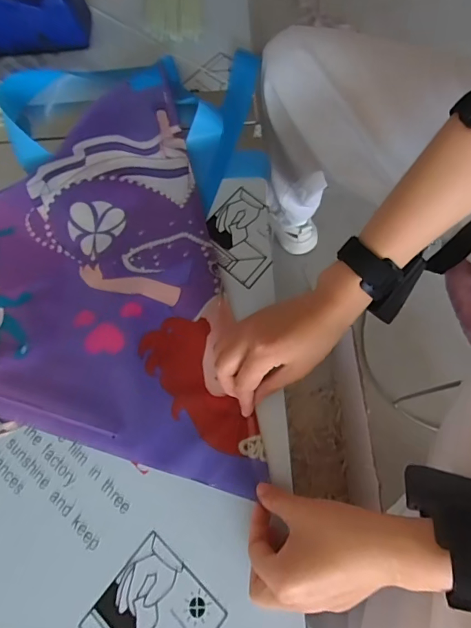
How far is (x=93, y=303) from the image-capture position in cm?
46.3

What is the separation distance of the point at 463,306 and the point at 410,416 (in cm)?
42.8

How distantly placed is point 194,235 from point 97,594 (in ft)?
1.113

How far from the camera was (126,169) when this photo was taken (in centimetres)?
49.0

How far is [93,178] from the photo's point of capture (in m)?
0.496

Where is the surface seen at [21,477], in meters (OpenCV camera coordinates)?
(-0.198, 0.148, 0.431)

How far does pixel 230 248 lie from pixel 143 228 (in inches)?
4.00

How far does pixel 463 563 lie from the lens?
28.7 cm

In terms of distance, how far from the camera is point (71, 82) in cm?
53.8

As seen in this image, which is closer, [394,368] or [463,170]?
[463,170]

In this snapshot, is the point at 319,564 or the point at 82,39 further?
the point at 82,39

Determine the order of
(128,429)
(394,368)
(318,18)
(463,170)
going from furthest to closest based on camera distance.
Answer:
(318,18) > (394,368) > (128,429) > (463,170)

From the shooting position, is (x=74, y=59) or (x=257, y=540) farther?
(x=74, y=59)

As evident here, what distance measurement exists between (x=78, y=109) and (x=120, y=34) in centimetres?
13.4

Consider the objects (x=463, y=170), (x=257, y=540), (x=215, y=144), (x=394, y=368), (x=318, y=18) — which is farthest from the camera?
(x=318, y=18)

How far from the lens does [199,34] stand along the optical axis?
0.564 metres

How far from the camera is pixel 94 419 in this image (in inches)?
16.97

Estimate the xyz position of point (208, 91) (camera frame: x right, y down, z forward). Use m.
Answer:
(-0.036, -0.301, 0.533)

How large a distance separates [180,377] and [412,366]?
20.82 inches

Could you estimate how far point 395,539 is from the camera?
0.302 metres

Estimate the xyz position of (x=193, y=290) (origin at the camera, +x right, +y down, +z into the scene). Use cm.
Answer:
(-4.3, -2.9, 45.1)

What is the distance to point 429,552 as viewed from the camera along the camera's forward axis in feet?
0.961

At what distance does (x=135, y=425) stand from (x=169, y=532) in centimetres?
9.7
